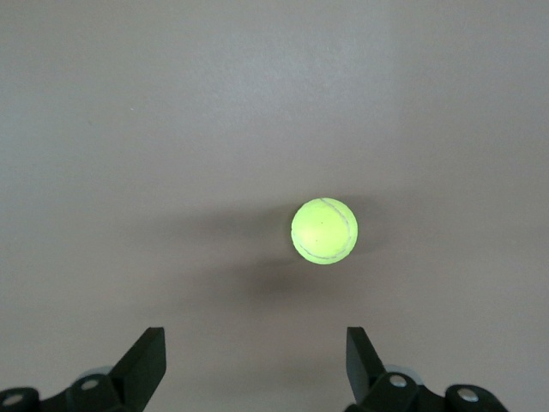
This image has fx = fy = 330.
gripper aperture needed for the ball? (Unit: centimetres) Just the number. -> 6.5
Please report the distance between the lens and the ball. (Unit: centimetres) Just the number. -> 31.4
